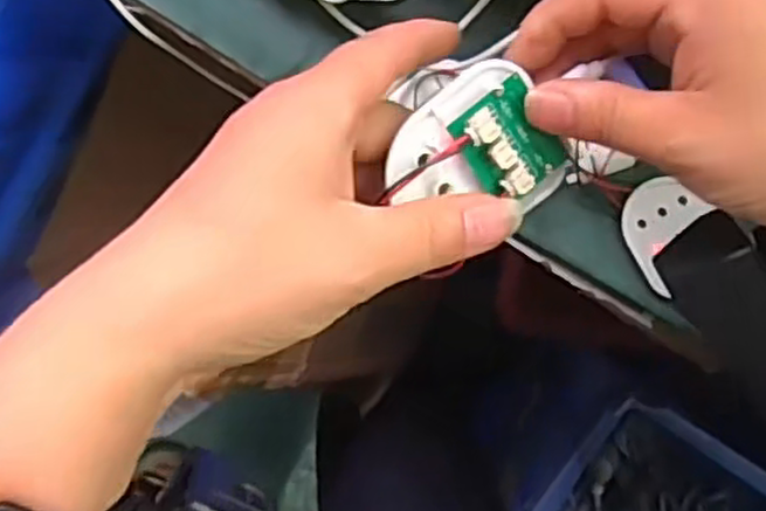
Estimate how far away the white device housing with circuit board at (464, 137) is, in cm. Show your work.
Endpoints: (385, 158), (569, 158)
True size ≈ 5.6 cm
Size in the image = 569 - 385 = 184 px
Focal length ≈ 840 px
Depth = focal length · true size / size in the image = 840 · 5.6 / 184 = 25.6 cm
